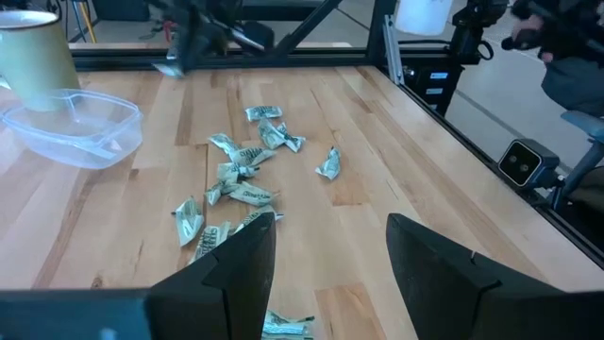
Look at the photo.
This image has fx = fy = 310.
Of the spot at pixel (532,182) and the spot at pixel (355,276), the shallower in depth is the spot at pixel (355,276).
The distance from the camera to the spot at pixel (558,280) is 27 centimetres.
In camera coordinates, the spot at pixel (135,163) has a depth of 37 centimetres.
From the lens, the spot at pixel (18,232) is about 28 centimetres away.
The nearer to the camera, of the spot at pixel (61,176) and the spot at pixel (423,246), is the spot at pixel (423,246).
